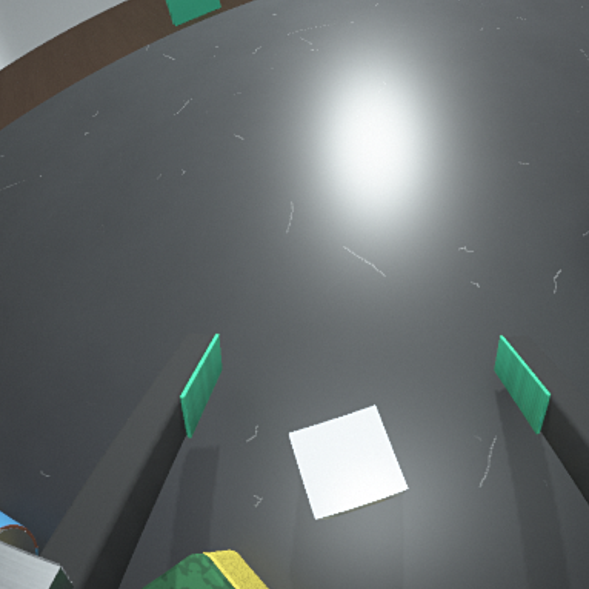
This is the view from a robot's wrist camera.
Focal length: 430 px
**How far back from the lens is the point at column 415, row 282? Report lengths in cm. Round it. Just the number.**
17

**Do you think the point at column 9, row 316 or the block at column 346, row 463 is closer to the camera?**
block at column 346, row 463

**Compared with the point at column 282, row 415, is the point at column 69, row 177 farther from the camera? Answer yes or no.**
yes

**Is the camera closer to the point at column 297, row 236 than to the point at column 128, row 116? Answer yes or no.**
yes

